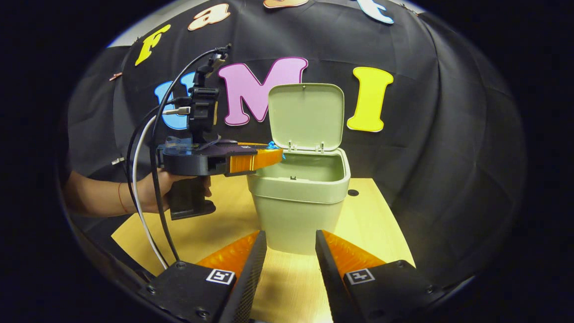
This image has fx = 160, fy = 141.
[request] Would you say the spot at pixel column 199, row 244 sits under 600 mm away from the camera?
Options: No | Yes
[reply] Yes
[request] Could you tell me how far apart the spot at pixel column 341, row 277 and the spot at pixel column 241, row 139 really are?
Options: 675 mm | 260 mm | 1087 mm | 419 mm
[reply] 675 mm
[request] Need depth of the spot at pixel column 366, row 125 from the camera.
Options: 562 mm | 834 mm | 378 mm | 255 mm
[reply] 562 mm
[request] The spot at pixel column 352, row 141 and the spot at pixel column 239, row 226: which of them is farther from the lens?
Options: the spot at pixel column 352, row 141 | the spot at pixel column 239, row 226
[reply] the spot at pixel column 352, row 141
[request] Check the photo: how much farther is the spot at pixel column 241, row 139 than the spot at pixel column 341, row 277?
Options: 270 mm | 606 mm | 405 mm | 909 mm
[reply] 606 mm
